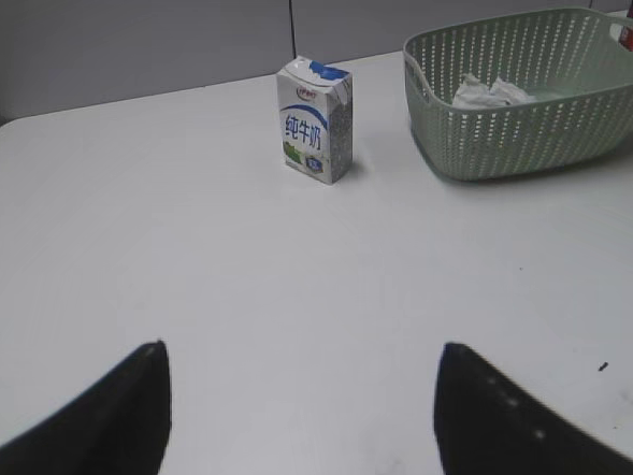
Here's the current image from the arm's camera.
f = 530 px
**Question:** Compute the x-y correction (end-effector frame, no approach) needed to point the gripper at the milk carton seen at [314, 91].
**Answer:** Right by 0.7 inches / up by 1.2 inches

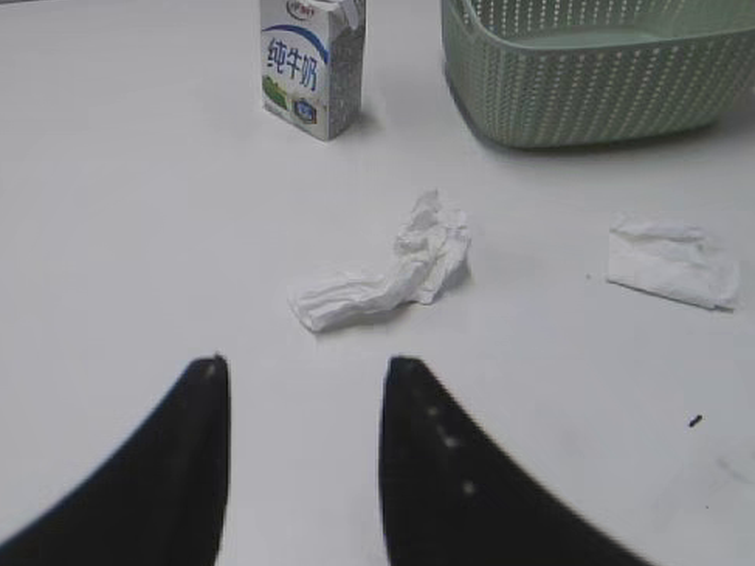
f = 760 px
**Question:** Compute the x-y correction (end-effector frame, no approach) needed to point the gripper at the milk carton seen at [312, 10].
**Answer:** Right by 0.4 inches / up by 0.9 inches

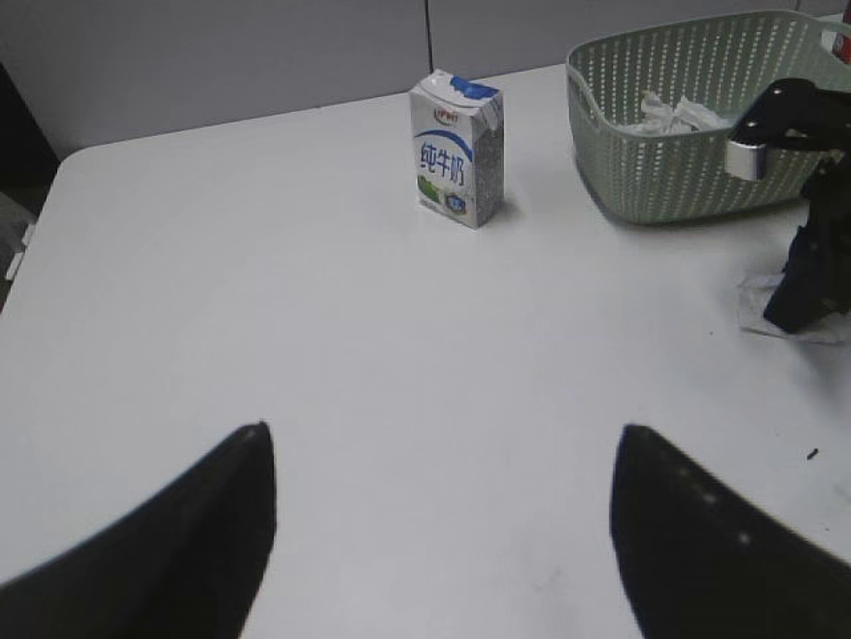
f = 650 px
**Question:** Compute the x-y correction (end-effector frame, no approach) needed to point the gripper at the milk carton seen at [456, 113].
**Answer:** Right by 0.7 inches / up by 1.2 inches

